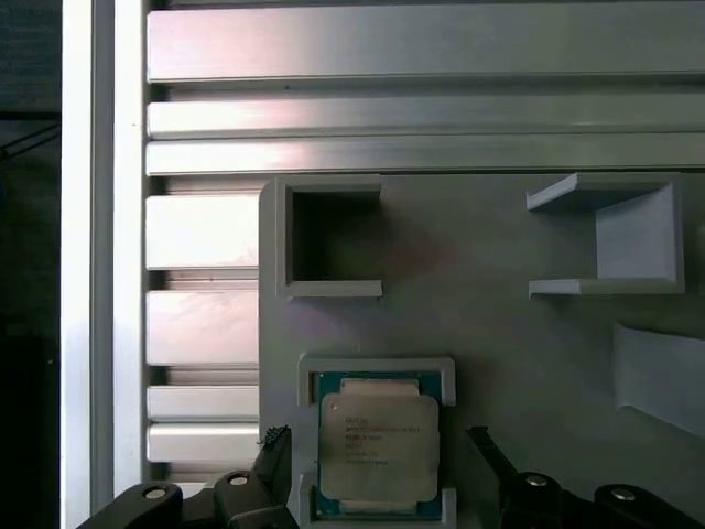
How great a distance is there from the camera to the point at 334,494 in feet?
0.514

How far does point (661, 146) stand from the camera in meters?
0.180

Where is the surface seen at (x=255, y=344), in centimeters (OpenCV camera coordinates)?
(-3.9, 3.1, 18.1)

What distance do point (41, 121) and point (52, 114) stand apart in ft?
0.260

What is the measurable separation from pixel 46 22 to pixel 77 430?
1.285 metres

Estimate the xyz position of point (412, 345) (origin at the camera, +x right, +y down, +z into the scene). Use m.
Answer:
(0.025, 0.030, 0.173)

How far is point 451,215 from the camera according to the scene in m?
0.175

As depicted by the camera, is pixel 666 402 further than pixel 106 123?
No

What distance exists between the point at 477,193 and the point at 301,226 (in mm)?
73

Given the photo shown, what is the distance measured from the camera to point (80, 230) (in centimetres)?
18.3

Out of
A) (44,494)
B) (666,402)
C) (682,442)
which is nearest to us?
(666,402)

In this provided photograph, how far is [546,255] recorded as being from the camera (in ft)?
0.570

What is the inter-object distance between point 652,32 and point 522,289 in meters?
0.122

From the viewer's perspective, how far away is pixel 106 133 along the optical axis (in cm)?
18.6

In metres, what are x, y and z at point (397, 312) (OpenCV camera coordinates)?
(0.019, 0.017, 0.174)

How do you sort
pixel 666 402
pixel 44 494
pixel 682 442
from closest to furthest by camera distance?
pixel 666 402 → pixel 682 442 → pixel 44 494

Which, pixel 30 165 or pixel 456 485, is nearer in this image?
pixel 456 485

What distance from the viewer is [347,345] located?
6.82 inches

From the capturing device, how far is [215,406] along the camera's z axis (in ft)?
0.594

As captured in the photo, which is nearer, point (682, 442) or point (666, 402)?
point (666, 402)

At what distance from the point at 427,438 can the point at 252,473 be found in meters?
0.071

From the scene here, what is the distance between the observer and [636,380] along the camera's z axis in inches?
6.41
